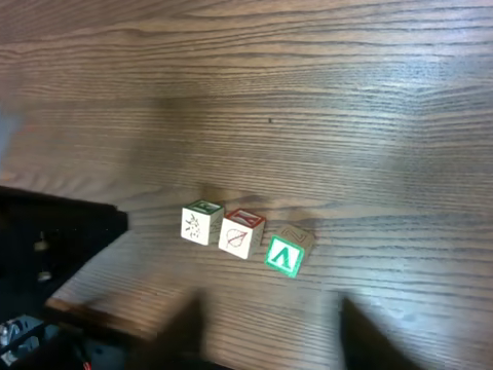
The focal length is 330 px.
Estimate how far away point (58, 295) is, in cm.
48.0
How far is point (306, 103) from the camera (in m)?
0.272
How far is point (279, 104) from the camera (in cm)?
28.1
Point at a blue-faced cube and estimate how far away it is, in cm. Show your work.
Position in the image: (202, 215)
Endpoints: (196, 242), (205, 201)
Apparent size = √((205 − 196)² + (242 − 201)²) = 42 px
Physical size ≈ 4.0 cm
Depth = focal length × physical size / apparent size = 330 × 4.0 / 42 = 31.4 cm
